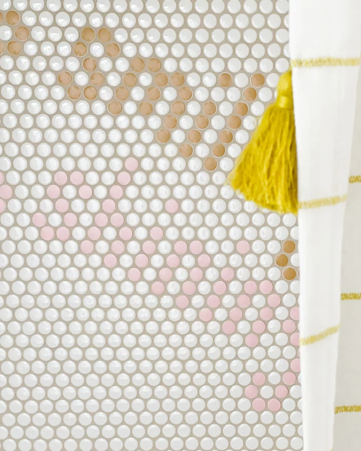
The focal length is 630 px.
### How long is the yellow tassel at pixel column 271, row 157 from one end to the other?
0.140 metres

